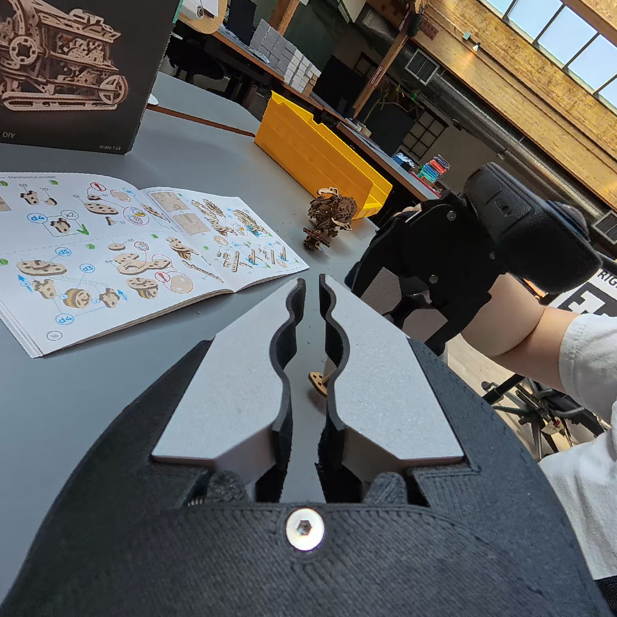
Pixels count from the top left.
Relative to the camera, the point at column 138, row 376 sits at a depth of 18.5 centimeters.
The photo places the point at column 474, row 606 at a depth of 4.2 centimeters.
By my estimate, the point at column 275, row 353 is 9.2 centimeters from the camera.
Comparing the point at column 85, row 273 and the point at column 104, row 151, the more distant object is the point at column 104, row 151.
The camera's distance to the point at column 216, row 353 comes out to 9.2 centimeters.
